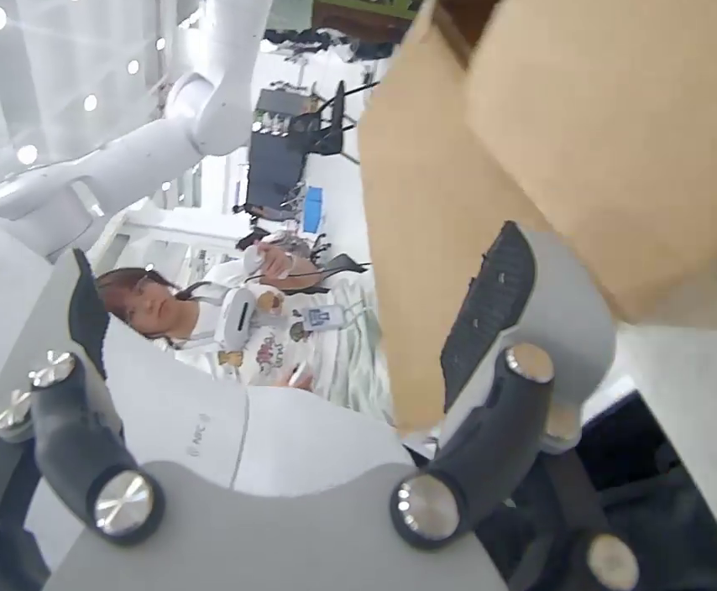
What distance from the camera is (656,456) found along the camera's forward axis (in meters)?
0.645

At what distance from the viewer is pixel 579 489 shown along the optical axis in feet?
0.279

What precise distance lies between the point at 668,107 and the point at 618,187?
26mm

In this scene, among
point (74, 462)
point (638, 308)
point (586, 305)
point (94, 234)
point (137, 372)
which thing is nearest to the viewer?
point (74, 462)

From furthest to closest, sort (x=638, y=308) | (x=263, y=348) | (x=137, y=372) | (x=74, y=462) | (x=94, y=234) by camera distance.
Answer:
(x=263, y=348), (x=94, y=234), (x=137, y=372), (x=638, y=308), (x=74, y=462)

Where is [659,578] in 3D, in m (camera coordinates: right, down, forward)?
(0.379, 0.356, 0.573)

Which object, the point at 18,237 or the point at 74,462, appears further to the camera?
the point at 18,237

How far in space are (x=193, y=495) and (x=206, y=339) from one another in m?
0.962

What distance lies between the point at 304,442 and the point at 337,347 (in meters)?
0.602

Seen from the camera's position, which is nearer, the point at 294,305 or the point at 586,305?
the point at 586,305

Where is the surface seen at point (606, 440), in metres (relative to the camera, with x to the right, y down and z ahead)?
(0.364, 0.213, 0.671)

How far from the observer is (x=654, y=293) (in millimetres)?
119

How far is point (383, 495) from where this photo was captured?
0.065 metres

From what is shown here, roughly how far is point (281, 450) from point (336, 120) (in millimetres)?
3135

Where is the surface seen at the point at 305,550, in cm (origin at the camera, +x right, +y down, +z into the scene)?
(-0.8, 3.5, 5.9)

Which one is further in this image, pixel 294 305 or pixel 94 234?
pixel 294 305

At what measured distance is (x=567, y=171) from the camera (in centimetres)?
14.2

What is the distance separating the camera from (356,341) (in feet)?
3.340

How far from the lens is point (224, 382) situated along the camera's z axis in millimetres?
426

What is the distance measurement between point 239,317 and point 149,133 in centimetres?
54.3

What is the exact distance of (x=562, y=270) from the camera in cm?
9.0

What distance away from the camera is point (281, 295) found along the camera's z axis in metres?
1.022

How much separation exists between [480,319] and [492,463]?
3.3 centimetres
